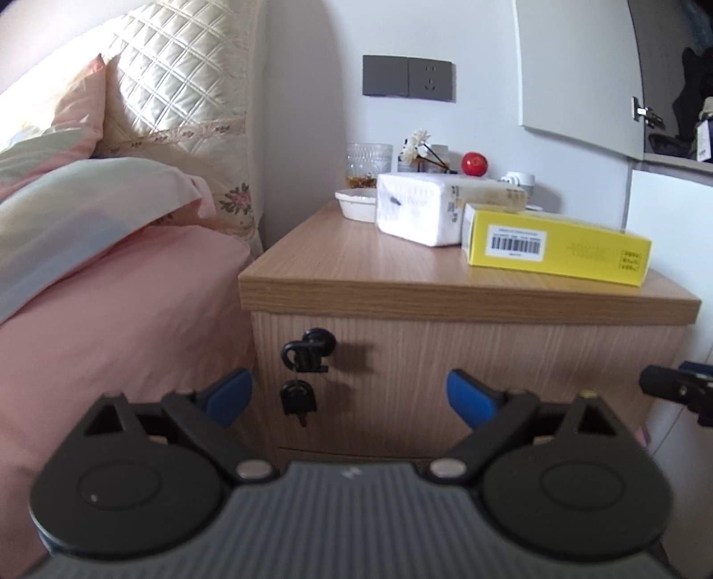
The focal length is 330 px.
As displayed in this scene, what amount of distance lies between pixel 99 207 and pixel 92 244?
39mm

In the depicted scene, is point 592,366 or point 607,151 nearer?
point 592,366

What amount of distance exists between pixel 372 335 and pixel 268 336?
0.07m

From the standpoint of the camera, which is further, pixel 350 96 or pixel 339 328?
pixel 350 96

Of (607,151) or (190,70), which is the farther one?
(607,151)

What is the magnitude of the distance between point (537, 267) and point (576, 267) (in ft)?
0.11

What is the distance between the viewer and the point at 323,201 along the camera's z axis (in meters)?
0.63

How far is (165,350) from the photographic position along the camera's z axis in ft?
0.84

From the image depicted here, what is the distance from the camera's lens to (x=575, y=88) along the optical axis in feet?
1.55

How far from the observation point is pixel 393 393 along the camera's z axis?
240mm

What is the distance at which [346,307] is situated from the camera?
8.06 inches

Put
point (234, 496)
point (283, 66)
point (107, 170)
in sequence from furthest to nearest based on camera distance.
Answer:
point (283, 66), point (107, 170), point (234, 496)

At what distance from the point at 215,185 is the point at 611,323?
551mm

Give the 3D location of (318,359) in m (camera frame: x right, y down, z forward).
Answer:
(-0.023, 0.042, 0.214)

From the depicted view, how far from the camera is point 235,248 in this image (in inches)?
17.88

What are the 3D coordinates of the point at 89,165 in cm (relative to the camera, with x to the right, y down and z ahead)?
(-29.5, -14.6, 25.7)

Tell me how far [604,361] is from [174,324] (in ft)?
1.27

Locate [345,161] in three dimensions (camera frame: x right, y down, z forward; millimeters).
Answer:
(-17, -259, 597)

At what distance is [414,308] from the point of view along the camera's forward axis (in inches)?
7.93

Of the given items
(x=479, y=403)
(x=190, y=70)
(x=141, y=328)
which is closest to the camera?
(x=479, y=403)

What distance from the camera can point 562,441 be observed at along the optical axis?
6.0 cm

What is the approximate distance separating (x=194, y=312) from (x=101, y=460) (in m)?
0.28

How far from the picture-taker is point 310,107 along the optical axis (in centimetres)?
55.6
